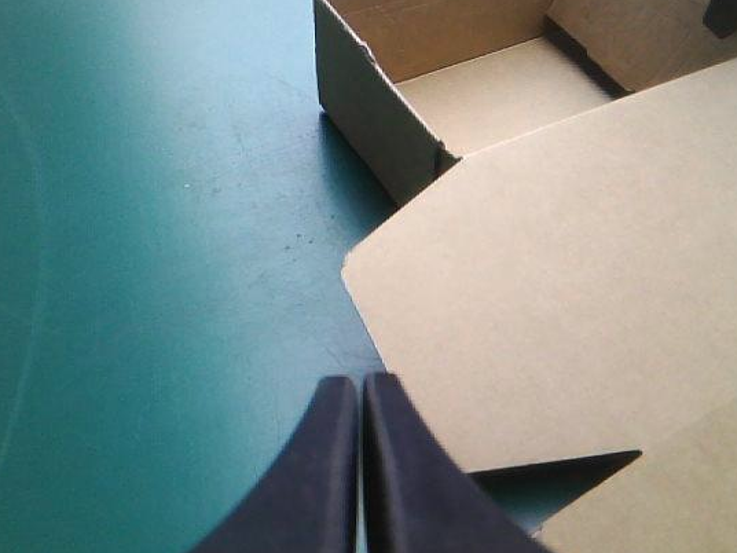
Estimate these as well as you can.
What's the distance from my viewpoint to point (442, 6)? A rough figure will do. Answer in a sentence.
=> It's roughly 53 cm from the lens.
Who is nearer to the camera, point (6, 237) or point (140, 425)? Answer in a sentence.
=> Point (140, 425) is closer.
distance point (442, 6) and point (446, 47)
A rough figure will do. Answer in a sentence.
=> The distance is about 5 cm.
